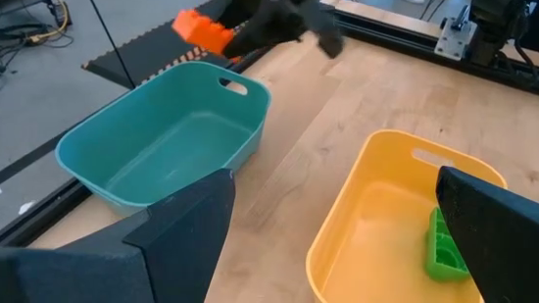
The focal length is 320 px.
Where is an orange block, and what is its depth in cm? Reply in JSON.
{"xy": [202, 32], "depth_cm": 29.5}
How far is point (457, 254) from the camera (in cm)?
30.2
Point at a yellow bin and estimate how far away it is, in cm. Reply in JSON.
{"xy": [366, 258], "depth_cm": 32.3}
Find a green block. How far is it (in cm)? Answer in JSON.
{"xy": [446, 268], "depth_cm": 29.1}
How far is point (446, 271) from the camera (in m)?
0.294
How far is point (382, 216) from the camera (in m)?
0.359
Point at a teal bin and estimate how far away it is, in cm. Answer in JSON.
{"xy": [178, 130], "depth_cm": 42.9}
